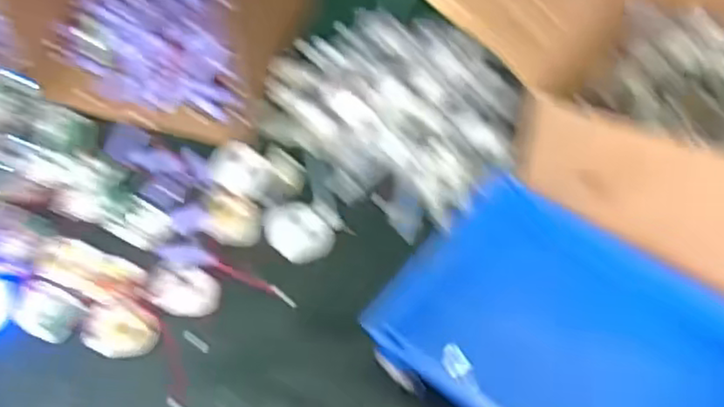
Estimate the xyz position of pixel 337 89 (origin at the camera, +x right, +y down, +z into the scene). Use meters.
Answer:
(-0.030, -0.137, 0.819)

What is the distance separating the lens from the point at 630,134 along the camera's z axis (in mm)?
575

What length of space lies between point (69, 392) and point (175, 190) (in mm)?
246

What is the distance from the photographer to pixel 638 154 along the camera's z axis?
0.575 metres

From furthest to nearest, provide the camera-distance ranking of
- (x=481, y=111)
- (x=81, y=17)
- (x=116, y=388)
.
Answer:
(x=81, y=17) > (x=481, y=111) > (x=116, y=388)

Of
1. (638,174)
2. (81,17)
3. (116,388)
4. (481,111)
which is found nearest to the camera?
(638,174)

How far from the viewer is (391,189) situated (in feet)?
2.462

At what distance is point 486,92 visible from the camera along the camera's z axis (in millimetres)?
795

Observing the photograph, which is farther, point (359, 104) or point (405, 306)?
point (359, 104)

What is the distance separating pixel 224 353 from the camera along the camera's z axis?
68.8cm

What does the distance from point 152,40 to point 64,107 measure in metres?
0.139

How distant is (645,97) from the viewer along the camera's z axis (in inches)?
30.88

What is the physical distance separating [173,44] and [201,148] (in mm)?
141

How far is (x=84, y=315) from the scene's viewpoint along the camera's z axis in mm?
705

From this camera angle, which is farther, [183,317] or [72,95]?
[72,95]

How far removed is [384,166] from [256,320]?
21.9 centimetres

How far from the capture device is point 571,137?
0.621 meters

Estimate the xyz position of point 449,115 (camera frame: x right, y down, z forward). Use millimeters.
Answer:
(103, -103, 794)

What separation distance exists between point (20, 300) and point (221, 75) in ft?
1.094

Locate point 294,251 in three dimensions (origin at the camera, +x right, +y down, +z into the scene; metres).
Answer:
(-0.074, 0.052, 0.741)

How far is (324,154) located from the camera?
0.797 m

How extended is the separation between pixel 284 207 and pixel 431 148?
175 mm

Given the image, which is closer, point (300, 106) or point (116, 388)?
point (116, 388)
